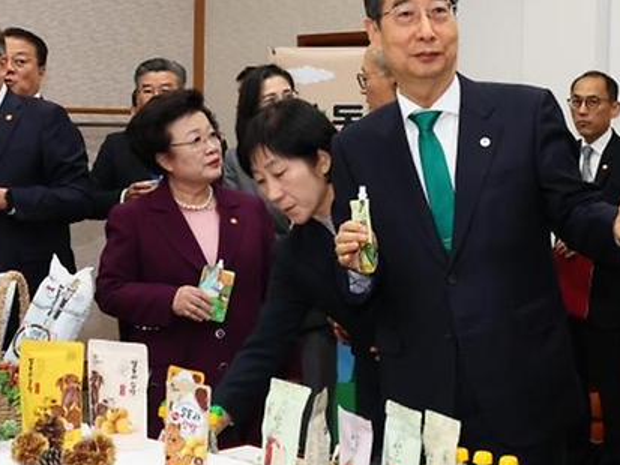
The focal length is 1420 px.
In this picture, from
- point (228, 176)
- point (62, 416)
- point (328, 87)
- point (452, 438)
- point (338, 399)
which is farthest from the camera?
point (328, 87)

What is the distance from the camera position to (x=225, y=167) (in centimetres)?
552

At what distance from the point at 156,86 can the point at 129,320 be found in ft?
7.56

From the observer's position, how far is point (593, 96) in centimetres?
593

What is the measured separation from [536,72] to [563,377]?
14.1ft

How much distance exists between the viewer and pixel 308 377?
4.12 metres

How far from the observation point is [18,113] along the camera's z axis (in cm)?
522

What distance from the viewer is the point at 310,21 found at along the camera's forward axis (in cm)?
845

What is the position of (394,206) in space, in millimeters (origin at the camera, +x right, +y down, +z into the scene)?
(167, -52, 2821)

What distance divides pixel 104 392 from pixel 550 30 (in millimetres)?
4616

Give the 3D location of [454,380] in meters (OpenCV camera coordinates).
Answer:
(0.28, 0.29, 2.75)

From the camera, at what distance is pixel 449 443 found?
76.7 inches

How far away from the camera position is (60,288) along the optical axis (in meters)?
2.93

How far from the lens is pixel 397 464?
6.61ft

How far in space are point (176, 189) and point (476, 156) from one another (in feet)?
4.76

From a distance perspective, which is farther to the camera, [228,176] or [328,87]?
[328,87]

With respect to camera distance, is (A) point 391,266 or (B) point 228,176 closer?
(A) point 391,266

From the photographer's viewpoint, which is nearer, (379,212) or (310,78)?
(379,212)

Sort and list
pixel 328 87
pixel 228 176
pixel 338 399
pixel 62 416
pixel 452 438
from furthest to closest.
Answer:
pixel 328 87, pixel 228 176, pixel 338 399, pixel 62 416, pixel 452 438

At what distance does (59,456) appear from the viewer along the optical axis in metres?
2.53

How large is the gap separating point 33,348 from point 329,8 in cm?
585

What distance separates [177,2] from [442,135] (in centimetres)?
645

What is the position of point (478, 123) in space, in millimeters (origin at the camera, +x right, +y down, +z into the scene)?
(334, -216, 2820)
